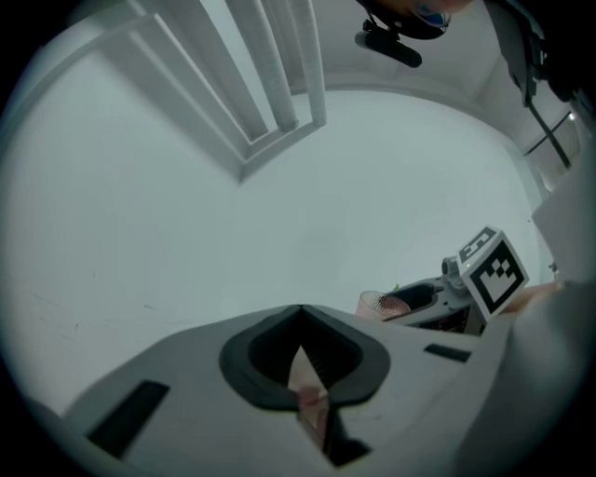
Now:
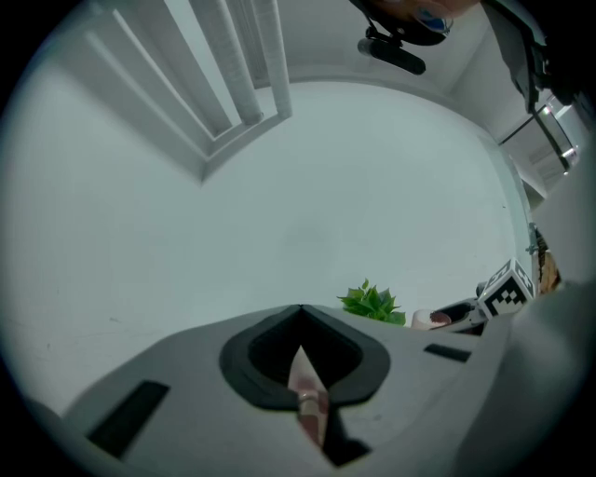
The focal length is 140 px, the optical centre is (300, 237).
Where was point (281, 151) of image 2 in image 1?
[317, 158]
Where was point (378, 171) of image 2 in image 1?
[409, 182]
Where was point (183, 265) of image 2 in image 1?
[218, 260]
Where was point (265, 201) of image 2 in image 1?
[302, 205]
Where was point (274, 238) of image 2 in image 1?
[308, 241]
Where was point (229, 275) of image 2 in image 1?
[262, 272]
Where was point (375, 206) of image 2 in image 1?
[406, 215]
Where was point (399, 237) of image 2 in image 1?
[428, 247]
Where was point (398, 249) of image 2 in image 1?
[426, 258]
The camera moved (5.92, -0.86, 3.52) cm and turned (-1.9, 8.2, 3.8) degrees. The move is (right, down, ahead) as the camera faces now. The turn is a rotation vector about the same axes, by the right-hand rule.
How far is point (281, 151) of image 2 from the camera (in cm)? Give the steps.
Same point in image 1: (317, 158)
Lens distortion: too large to triangulate
Depth ≈ 65.8 cm
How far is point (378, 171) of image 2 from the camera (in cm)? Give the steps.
Same point in image 1: (409, 182)
Lens distortion: too large to triangulate
Depth ≈ 60.4 cm
